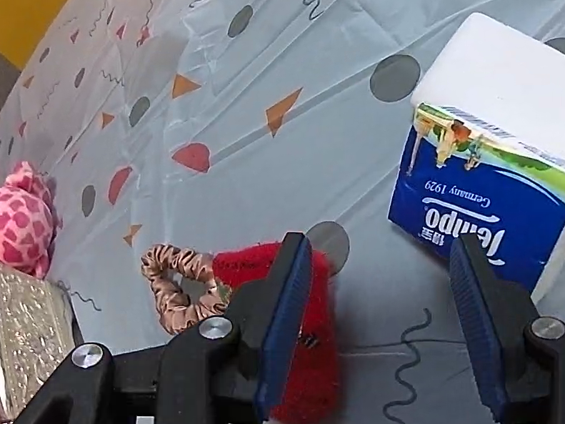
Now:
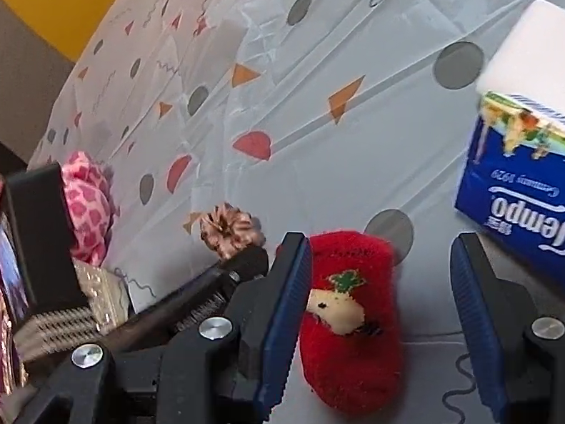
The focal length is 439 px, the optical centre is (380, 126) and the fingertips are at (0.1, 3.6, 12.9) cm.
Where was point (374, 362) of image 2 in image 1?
[314, 373]
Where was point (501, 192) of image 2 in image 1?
[434, 203]
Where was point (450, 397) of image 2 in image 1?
[390, 407]
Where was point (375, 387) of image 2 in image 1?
[316, 397]
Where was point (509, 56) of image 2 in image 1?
[444, 68]
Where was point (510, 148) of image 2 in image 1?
[442, 159]
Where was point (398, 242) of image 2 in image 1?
[333, 254]
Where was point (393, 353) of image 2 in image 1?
[331, 364]
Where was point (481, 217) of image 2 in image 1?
[414, 228]
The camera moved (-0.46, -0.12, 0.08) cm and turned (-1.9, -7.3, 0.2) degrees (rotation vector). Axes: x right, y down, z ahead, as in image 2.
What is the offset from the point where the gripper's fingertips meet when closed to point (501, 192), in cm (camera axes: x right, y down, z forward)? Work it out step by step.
Same point in image 1: (434, 203)
Lens distortion: small
Without the rotation = (434, 203) rotated by (1.9, 7.3, -0.2) degrees = (492, 189)
Parallax in x = 492 - 501 = -9 px, too small to triangulate
Depth: about 15.9 cm
Right of the camera: about 4.5 cm
Down from the camera: about 2.5 cm
Offset = (right, down, depth) - fingertips = (4.5, 2.5, 15.9) - (0.1, 3.6, 12.9) = (4.4, -1.1, 3.0) cm
Would the fingertips close on that exact spot? no
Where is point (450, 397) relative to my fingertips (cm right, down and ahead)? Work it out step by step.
Same point in image 1: (390, 407)
Lens distortion: too large to triangulate
Depth: about 16.1 cm
Right of the camera: about 3.0 cm
Down from the camera: about 11.6 cm
Offset = (right, down, depth) - fingertips = (3.0, 11.6, 16.1) - (0.1, 3.6, 12.9) = (2.9, 8.0, 3.2) cm
Would the fingertips close on that exact spot? no
